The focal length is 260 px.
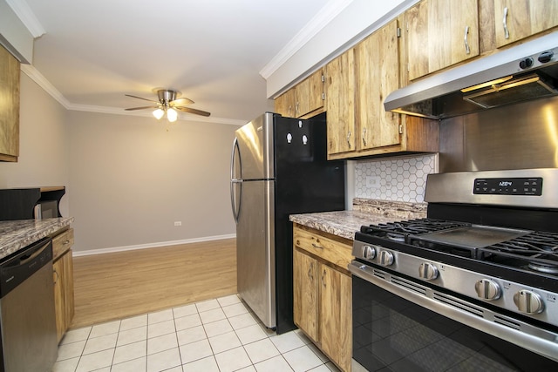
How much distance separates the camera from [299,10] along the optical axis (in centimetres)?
200

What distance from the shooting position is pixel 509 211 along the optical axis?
1.28 m

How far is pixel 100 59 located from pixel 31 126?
1.25m

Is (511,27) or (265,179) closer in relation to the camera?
(511,27)

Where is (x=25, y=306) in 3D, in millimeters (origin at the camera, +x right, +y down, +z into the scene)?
(-1284, 610, 1314)

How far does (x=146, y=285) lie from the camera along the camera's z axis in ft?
10.1

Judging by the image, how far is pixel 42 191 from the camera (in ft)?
7.36

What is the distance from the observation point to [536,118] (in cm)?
120

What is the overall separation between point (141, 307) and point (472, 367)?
2686 mm

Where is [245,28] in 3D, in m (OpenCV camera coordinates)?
(-0.29, -1.35, 2.21)

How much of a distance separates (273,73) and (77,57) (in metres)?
2.05

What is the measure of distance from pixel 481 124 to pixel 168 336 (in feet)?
8.48

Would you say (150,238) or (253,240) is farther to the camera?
(150,238)

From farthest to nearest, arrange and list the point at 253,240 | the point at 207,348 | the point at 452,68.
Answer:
the point at 253,240 > the point at 207,348 > the point at 452,68

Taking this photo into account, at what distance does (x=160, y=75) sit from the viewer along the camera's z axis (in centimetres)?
313

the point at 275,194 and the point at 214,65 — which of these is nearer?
the point at 275,194

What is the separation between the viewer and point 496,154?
1.35m

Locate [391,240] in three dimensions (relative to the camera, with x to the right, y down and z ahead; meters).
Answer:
(0.48, 0.24, 1.11)

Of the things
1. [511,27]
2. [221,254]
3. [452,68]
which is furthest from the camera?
[221,254]

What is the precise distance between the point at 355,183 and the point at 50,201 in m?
2.95

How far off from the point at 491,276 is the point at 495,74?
28.9 inches

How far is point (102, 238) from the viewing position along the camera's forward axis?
4.43 meters

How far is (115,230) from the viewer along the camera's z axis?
452 cm
